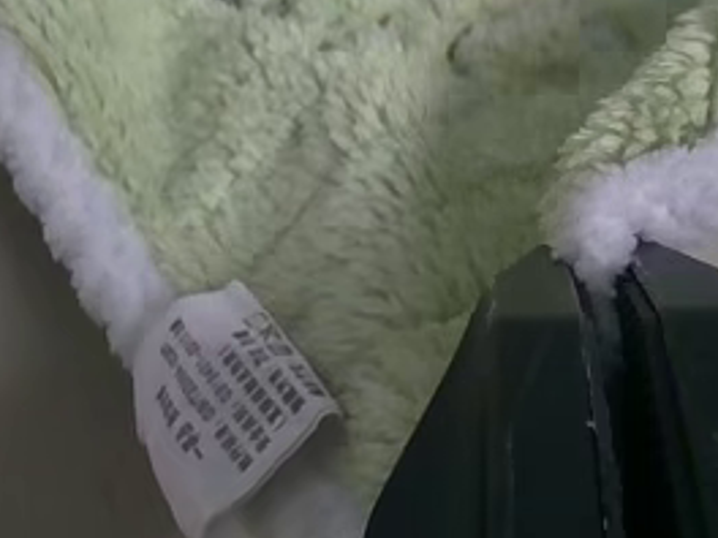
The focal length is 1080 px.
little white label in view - yes
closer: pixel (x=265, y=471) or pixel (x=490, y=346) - pixel (x=490, y=346)
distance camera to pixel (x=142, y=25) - 13.8 cm
